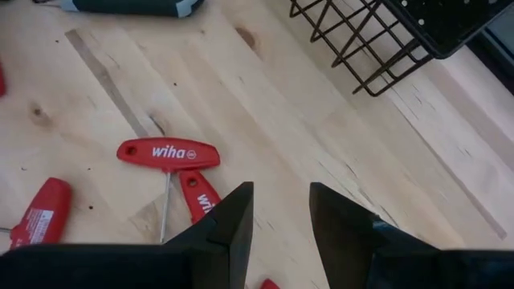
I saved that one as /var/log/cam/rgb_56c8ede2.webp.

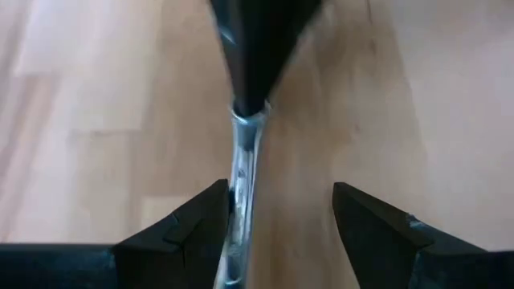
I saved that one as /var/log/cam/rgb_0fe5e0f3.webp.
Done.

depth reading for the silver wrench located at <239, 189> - 11 cm
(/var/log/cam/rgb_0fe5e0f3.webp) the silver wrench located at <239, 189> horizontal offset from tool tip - Left by 2 cm
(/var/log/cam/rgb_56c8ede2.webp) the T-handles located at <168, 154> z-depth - 20 cm
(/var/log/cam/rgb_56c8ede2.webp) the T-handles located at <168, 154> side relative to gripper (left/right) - Left
